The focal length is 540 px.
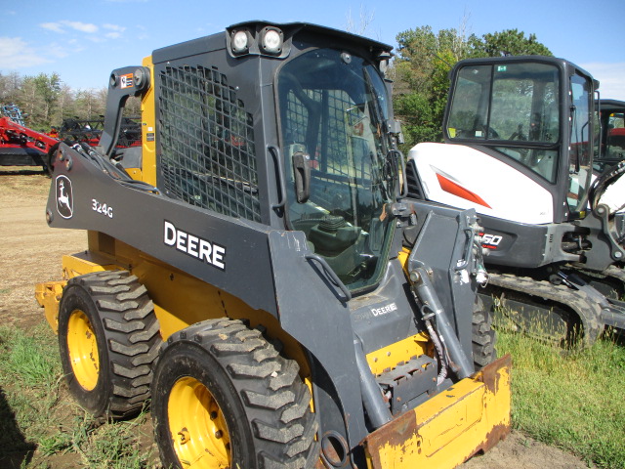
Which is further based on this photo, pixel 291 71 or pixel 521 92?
pixel 521 92

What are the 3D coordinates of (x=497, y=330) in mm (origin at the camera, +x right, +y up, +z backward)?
(1859, -966, -5434)

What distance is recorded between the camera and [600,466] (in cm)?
324

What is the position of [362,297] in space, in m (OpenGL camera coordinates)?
(0.31, -0.38, -3.30)

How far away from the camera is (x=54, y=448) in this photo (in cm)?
330

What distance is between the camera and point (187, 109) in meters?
3.19

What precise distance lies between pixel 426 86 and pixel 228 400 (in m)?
24.4

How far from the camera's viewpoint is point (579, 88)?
5664 mm

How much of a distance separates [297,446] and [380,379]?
703mm

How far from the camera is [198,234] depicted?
2.78m

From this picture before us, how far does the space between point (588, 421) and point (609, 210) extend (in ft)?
8.11

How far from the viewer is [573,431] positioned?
3.52 metres

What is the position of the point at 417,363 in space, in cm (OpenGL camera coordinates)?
(62, -76, -317)

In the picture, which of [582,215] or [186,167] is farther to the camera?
[582,215]

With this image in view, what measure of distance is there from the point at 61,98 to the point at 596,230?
35.7 metres

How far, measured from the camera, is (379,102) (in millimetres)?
3457

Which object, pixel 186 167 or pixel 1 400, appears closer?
pixel 186 167

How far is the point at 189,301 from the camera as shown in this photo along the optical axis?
134 inches

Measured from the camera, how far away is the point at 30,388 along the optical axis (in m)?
4.06

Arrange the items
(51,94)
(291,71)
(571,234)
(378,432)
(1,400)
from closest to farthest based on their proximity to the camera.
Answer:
1. (378,432)
2. (291,71)
3. (1,400)
4. (571,234)
5. (51,94)

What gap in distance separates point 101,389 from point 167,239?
1.21 metres

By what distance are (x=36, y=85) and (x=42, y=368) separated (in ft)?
116

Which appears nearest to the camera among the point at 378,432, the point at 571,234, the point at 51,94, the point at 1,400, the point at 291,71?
the point at 378,432
